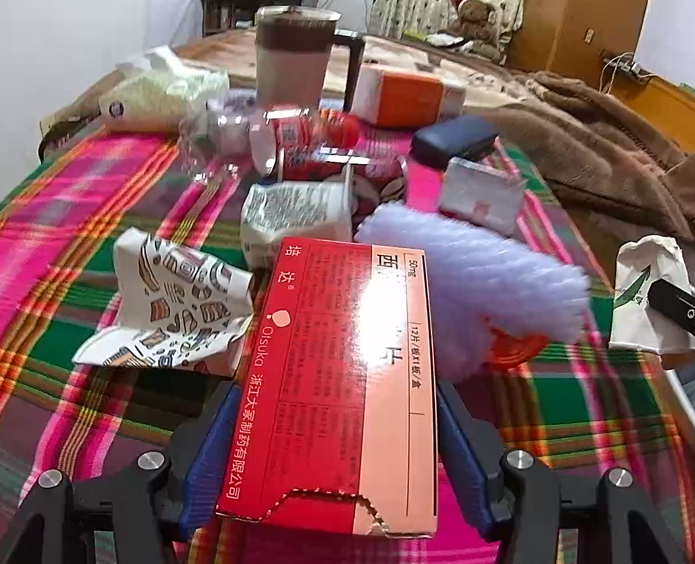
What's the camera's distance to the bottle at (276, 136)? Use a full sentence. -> Measured from the camera, the bottle at (276, 136) is 26.1 cm away.
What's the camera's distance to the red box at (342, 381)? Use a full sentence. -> Measured from the camera, the red box at (342, 381) is 10.2 cm away.
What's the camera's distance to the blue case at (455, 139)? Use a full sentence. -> Measured from the camera, the blue case at (455, 139) is 36.3 cm away.
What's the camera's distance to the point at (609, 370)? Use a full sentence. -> Measured from the camera, the point at (609, 370) is 19.3 cm away.
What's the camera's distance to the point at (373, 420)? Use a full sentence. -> Measured from the camera, the point at (373, 420) is 9.4 cm away.
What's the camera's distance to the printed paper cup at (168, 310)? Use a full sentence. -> Measured from the camera, the printed paper cup at (168, 310) is 16.6 cm away.
